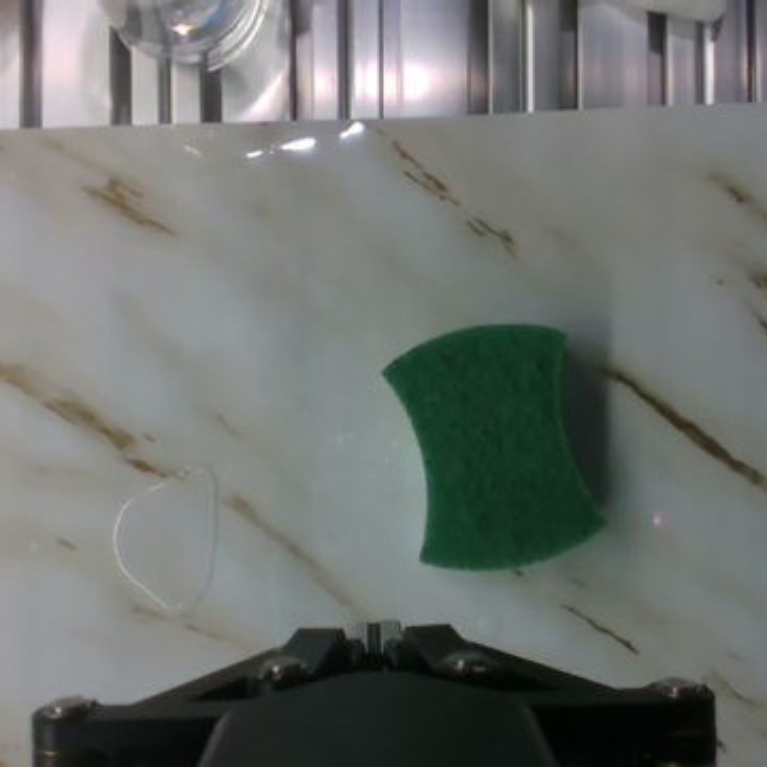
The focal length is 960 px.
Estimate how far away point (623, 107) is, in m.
0.429
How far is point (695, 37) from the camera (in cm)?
43.2
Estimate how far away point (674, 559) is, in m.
0.424
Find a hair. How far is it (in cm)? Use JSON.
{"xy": [167, 546], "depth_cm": 42.3}
